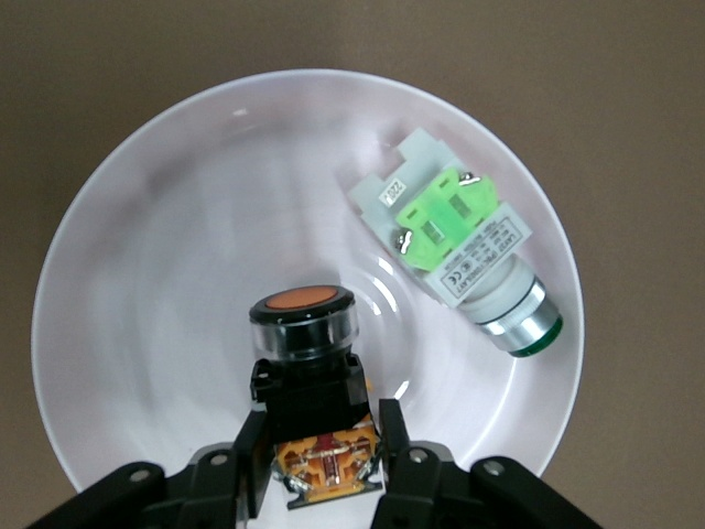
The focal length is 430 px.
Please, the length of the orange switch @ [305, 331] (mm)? It measures roughly 69 millimeters.
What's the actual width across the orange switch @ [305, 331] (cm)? About 3.5 centimeters.
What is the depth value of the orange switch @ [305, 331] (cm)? 12.4 centimeters from the camera.
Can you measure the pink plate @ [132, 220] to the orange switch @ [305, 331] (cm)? Around 7.0 centimeters.
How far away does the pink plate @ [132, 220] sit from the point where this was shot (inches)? The depth is 5.5 inches.
